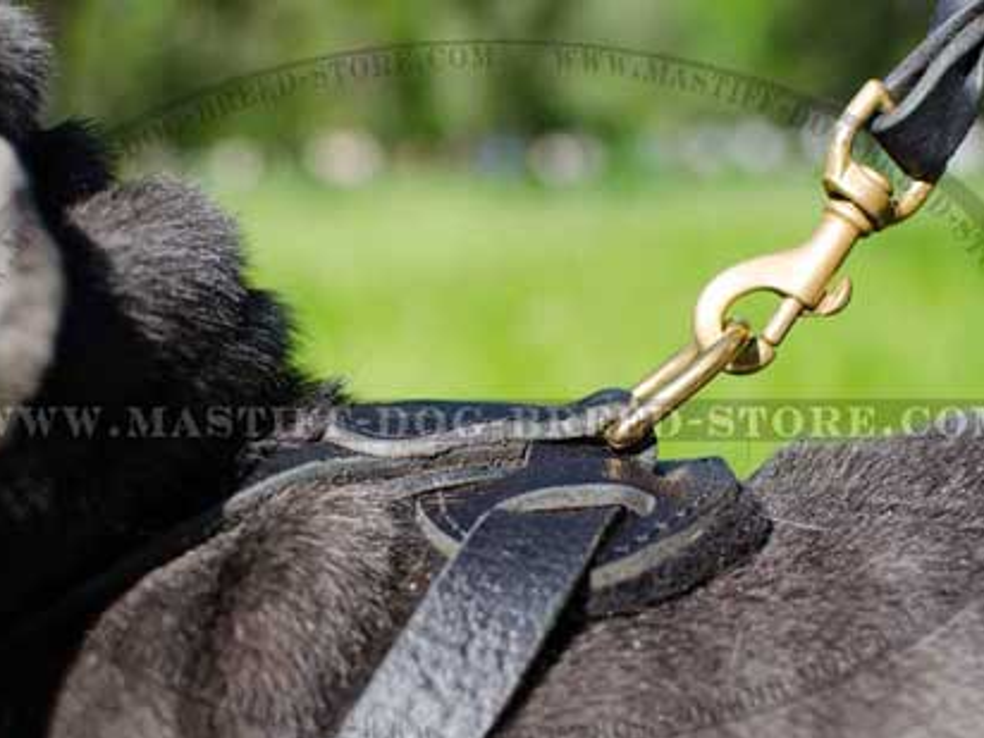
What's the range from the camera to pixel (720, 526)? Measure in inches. 24.2 inches
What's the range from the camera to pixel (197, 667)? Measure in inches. 22.7 inches
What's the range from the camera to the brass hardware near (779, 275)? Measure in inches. 25.8 inches
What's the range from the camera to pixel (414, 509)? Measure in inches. 24.4 inches
